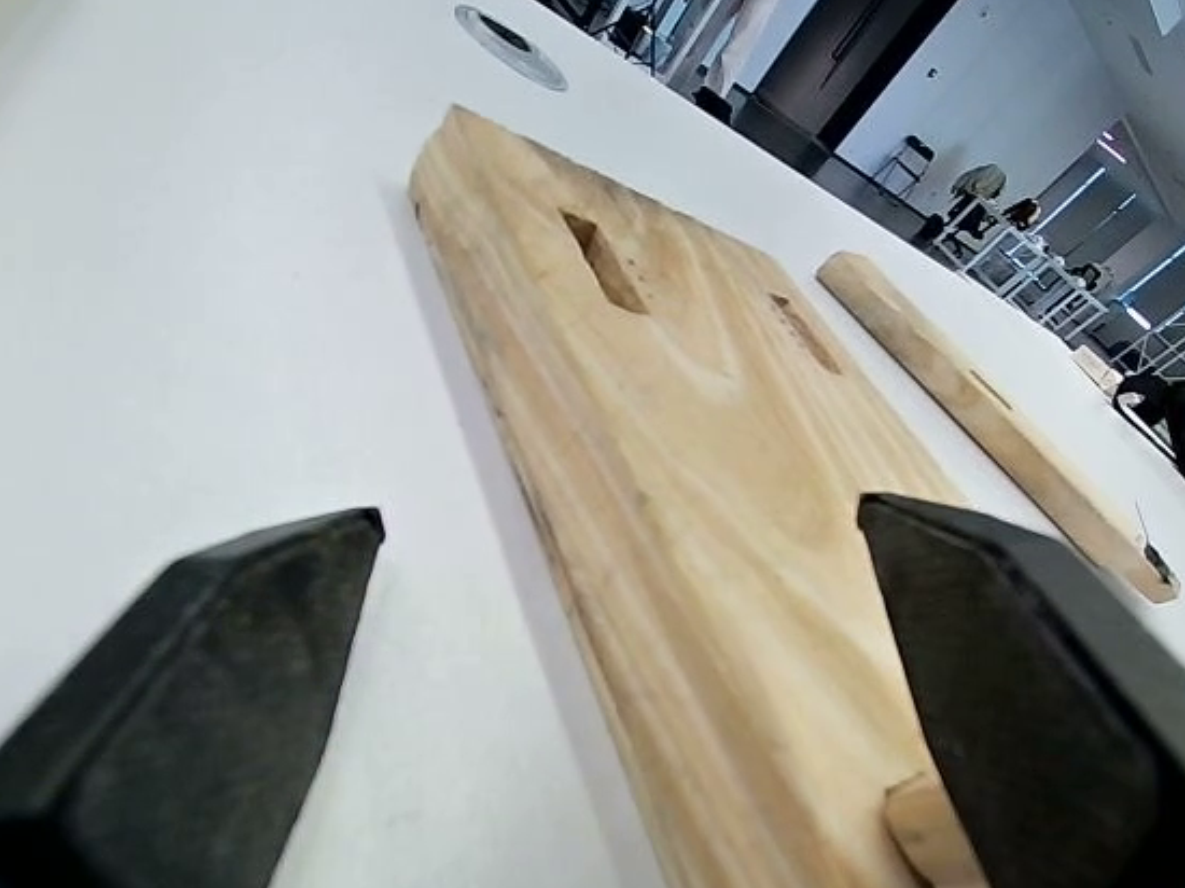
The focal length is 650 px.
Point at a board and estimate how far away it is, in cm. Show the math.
Location: (1058, 488)
Edges: (830, 260), (1169, 600)
Apparent size = √((1169 - 830)² + (600 - 260)²) = 480 px
Actual size ≈ 25.7 cm
Depth = focal length × actual size / apparent size = 650 × 25.7 / 480 = 34.8 cm
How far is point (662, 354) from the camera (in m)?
0.162
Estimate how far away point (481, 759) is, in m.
0.100
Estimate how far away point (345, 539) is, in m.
0.086
